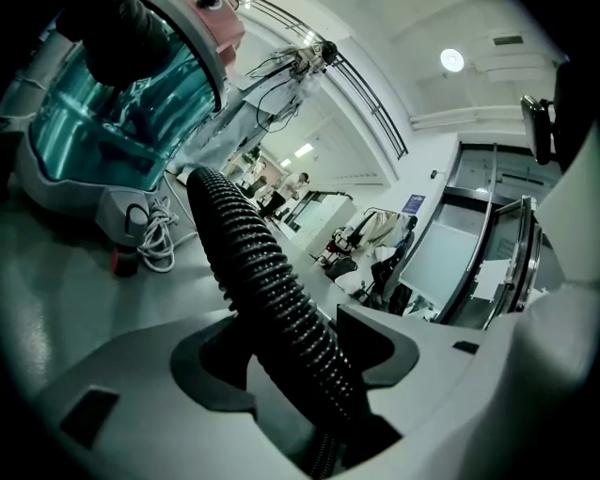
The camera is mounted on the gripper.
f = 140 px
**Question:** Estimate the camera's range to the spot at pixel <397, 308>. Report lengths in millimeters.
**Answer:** The spot at pixel <397, 308> sits about 2056 mm away.

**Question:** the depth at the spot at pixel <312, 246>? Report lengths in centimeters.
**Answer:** 310.4 cm, roughly.

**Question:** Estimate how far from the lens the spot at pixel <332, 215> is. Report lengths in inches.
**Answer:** The spot at pixel <332, 215> sits about 121.3 in away.

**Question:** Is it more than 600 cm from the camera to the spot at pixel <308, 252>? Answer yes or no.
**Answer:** no

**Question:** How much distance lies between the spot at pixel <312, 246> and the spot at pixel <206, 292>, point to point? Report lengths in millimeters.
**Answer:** 2881 mm or so.

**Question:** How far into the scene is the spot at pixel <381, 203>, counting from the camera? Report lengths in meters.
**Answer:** Looks like 2.743 m.

